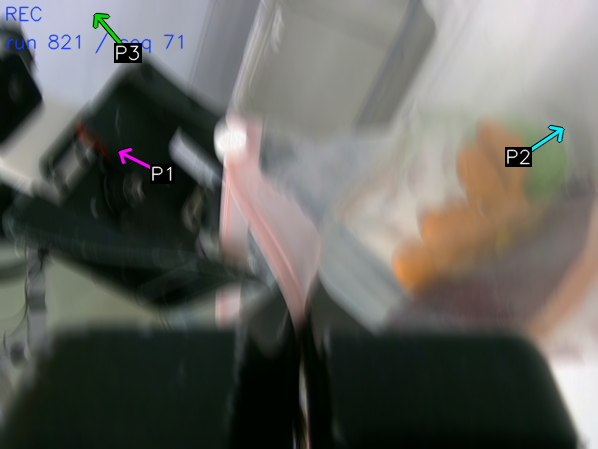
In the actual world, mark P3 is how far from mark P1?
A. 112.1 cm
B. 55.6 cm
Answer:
B
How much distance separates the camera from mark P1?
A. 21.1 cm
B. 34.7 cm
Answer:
A
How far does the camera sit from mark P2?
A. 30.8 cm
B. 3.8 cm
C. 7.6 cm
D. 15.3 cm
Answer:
A
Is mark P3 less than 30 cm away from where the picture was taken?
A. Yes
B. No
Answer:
B
